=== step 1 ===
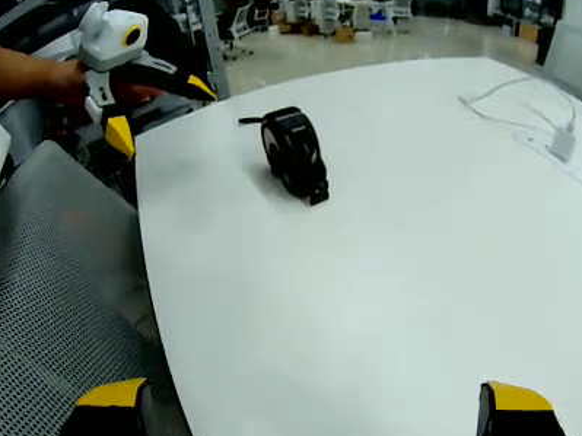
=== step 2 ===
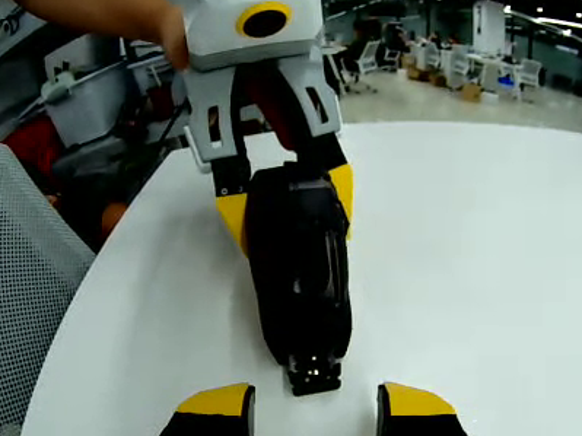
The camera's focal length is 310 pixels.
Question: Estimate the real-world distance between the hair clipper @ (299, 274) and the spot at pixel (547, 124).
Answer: Around 153.7 in

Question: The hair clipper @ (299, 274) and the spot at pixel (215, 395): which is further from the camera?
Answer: The hair clipper @ (299, 274)

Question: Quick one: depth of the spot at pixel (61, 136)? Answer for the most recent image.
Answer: Around 40.2 in

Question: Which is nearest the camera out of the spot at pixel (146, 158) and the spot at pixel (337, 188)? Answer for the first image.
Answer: The spot at pixel (337, 188)

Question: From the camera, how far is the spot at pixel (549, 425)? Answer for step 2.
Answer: Around 3.5 in

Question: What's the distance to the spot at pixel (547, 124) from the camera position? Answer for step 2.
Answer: Around 98.5 in

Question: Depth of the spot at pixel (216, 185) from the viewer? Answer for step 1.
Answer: Around 14.7 in

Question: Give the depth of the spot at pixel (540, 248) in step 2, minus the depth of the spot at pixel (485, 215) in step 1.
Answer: -3.6 in

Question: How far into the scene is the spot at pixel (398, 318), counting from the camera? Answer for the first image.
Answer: Around 8.6 in

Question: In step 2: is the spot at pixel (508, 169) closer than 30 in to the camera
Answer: Yes

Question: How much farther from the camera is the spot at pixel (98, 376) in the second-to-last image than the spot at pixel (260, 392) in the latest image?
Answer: 1.5 in

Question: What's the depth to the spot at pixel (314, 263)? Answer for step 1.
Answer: Around 10.6 in

